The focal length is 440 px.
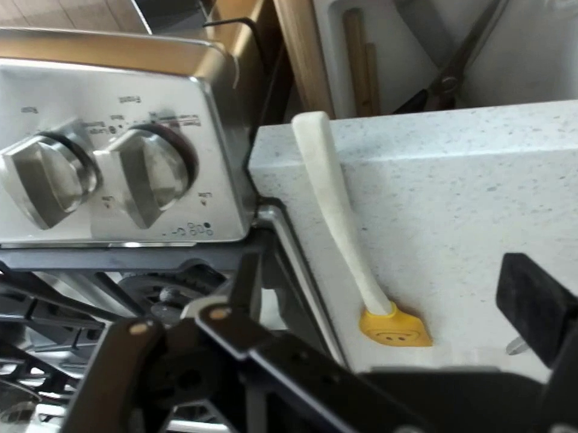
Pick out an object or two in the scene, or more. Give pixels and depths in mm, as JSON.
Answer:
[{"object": "counter", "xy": [507, 198], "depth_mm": 265}, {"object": "stove", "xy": [164, 151], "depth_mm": 246}, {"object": "stirring spoon", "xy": [347, 231], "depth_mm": 289}]

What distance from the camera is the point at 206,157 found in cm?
25.7

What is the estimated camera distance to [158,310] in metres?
0.44

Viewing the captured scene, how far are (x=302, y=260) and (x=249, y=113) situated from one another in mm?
120

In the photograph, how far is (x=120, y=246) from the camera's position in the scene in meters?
0.32

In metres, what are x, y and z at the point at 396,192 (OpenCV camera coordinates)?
(0.067, -0.015, 0.276)

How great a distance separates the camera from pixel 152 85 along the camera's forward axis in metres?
0.24

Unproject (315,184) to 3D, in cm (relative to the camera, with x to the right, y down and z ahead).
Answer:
(1.6, -1.9, 26.3)

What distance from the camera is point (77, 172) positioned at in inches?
10.66

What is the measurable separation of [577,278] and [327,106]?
0.22m

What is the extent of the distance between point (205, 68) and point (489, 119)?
16.3cm

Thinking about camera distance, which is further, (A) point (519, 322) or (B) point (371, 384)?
(A) point (519, 322)

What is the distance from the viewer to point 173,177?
0.828 feet

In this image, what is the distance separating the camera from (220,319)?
11.1 cm

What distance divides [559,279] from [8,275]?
1.448ft

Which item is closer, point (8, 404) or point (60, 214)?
point (60, 214)

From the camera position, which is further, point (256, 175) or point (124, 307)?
point (124, 307)

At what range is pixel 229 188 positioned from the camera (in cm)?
26.7
